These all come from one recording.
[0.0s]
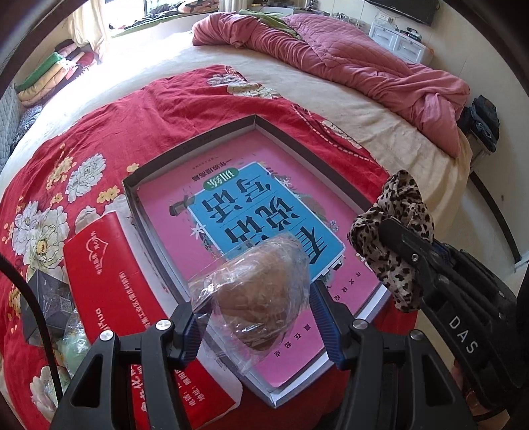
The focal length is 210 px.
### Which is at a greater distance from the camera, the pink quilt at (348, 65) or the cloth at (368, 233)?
pink quilt

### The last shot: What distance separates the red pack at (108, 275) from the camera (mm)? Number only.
110

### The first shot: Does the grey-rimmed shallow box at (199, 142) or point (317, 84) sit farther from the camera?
point (317, 84)

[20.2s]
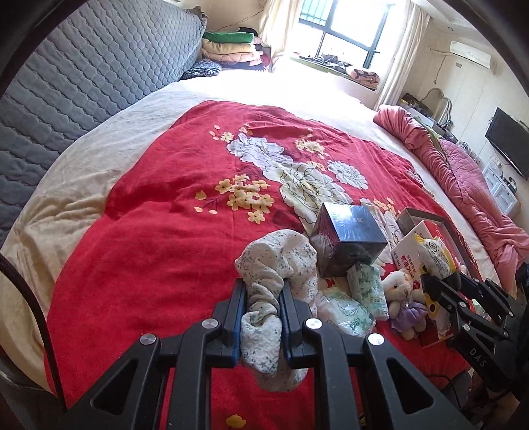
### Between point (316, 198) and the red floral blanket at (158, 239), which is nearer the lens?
red floral blanket at (158, 239)

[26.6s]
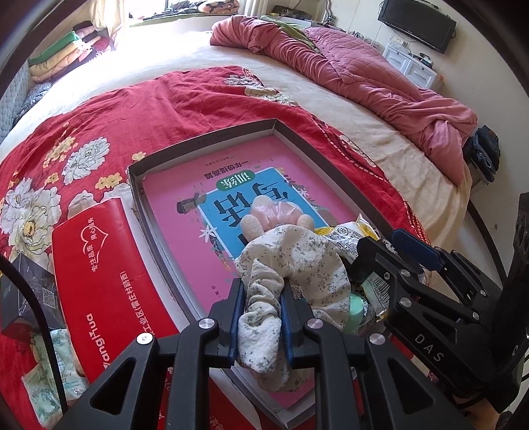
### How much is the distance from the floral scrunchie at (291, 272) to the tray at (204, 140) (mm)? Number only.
210

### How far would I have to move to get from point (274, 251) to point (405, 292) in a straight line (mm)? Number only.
84

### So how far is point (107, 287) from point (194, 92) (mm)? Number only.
390

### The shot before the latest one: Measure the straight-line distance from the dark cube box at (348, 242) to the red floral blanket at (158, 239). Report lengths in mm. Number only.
220

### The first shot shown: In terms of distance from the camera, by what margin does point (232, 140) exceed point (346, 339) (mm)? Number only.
236

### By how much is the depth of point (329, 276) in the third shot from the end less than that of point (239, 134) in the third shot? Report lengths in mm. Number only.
72

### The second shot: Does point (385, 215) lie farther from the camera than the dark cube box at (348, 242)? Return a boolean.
True

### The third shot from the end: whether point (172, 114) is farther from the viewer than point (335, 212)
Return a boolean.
True

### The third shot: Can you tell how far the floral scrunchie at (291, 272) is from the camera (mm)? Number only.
114

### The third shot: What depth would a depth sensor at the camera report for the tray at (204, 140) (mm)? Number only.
249

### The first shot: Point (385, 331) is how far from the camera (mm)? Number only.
170

